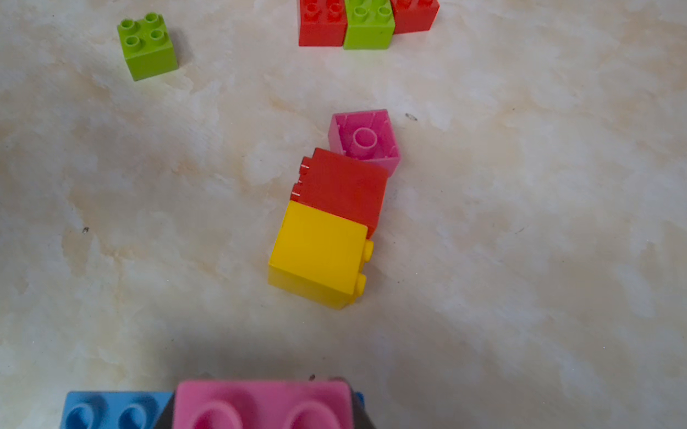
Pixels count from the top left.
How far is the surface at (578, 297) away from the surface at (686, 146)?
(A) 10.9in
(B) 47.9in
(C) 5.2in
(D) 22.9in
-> (C)
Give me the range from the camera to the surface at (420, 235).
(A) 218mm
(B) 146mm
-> (A)
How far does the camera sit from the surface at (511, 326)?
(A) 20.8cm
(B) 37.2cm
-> (A)
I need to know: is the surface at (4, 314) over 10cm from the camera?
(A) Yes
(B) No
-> (A)
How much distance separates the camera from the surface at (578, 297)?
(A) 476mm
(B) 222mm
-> (B)
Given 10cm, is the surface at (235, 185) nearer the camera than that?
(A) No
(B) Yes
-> (A)
